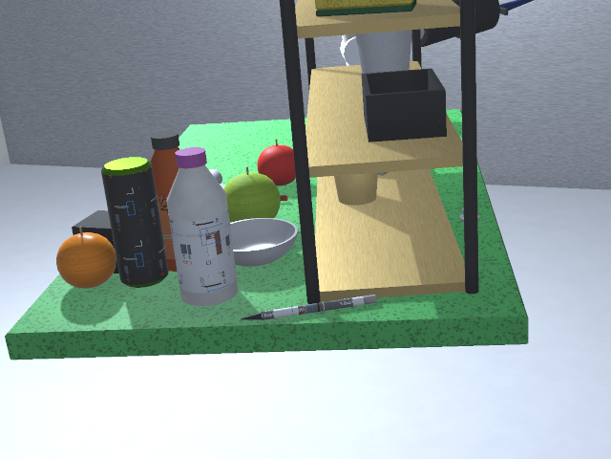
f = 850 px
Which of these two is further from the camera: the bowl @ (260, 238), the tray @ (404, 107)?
the bowl

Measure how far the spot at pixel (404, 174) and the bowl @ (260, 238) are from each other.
roughly 0.28 m

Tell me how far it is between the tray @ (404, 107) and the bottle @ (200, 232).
roughly 0.24 m

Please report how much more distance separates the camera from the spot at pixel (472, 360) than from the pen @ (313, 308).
roughly 1.24 m

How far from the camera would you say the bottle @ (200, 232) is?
roughly 0.84 m

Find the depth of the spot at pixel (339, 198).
roughly 1.10 m

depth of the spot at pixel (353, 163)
roughly 0.81 m

